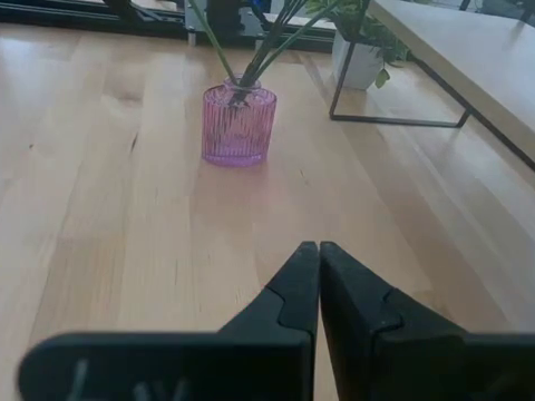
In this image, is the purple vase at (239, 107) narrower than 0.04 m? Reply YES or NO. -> NO.
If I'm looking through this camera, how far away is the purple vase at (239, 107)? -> 0.31 m.
